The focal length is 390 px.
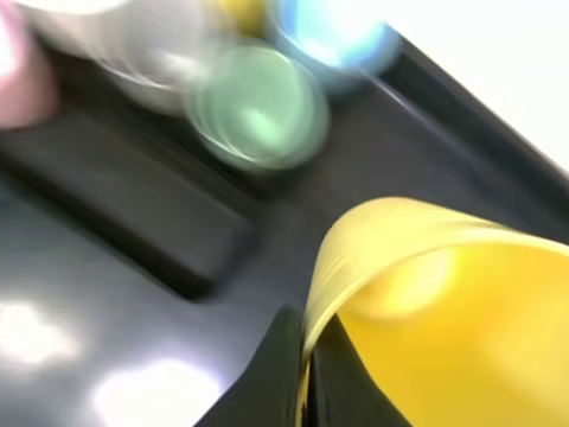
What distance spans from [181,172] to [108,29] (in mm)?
114

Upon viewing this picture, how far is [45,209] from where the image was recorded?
0.955 ft

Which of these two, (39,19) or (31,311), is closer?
(39,19)

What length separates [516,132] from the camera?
332 mm

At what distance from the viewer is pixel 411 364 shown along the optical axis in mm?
130

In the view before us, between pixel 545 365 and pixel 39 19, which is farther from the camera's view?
pixel 39 19

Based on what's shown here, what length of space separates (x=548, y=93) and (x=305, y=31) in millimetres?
187

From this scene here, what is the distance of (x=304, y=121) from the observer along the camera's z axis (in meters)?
0.272

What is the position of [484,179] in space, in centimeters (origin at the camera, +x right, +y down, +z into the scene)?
(19.9, -3.4, 38.0)

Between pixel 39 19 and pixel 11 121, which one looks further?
pixel 11 121

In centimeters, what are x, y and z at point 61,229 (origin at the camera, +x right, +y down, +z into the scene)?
(-17.0, 1.2, 29.2)

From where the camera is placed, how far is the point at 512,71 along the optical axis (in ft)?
0.944

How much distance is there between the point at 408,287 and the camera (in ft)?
0.468

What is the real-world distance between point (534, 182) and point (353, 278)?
0.352 meters

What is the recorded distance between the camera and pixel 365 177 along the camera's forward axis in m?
0.353

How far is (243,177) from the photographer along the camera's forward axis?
1.075 feet

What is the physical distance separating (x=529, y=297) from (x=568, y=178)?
0.301m
